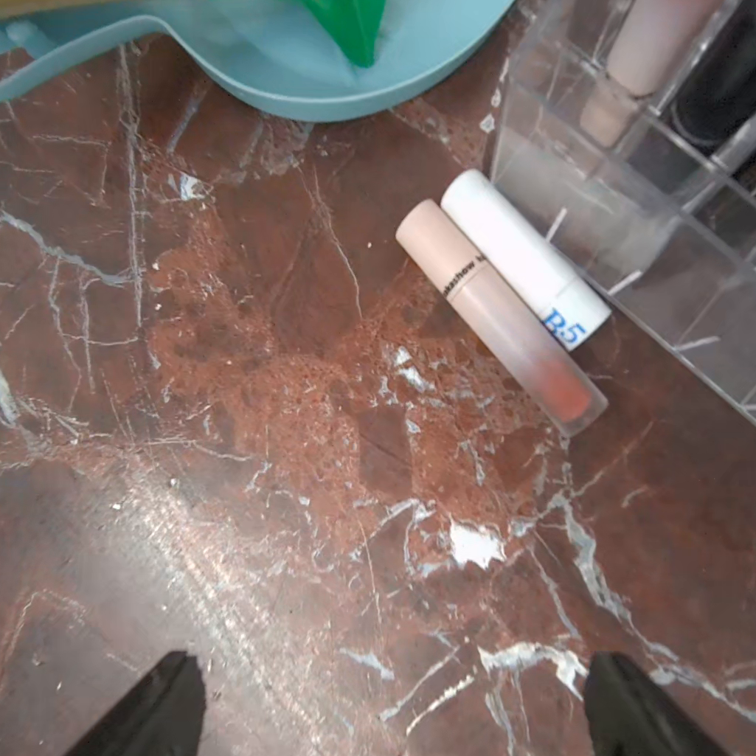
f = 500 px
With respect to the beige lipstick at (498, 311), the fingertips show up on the left side of the frame.
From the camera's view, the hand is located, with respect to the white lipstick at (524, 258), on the left.
